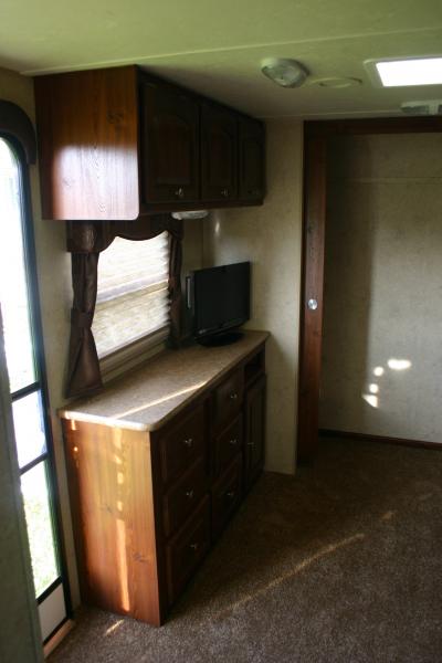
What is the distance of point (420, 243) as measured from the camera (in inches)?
151

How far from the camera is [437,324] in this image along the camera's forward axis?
3.90 meters

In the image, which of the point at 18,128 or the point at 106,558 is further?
the point at 106,558

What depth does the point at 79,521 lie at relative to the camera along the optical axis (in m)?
2.44

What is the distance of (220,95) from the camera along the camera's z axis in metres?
2.41

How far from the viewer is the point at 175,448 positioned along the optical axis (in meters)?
2.39

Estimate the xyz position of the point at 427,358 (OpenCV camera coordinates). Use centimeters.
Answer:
(149, 20, 396)

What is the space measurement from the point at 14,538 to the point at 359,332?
3.47m

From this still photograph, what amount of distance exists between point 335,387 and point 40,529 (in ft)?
8.41

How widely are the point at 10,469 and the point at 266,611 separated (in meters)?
1.99

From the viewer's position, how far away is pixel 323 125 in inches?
129

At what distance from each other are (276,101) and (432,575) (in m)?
2.42

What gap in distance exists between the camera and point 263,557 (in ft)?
9.36

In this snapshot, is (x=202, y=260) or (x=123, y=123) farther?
(x=202, y=260)

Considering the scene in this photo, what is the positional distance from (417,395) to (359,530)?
135 cm

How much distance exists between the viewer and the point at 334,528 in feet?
10.1

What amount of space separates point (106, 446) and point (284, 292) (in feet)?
5.40

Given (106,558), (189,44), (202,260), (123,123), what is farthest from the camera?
(202,260)

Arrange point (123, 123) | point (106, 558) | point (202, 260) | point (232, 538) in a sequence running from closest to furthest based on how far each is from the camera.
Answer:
point (123, 123), point (106, 558), point (232, 538), point (202, 260)

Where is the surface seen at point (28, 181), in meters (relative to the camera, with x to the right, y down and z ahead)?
(-0.72, -0.56, 2.04)

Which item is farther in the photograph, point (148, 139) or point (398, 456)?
point (398, 456)

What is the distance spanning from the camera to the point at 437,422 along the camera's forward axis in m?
4.04

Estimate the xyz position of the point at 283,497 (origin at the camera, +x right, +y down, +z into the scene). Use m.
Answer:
(0.39, 1.04, 3.42)
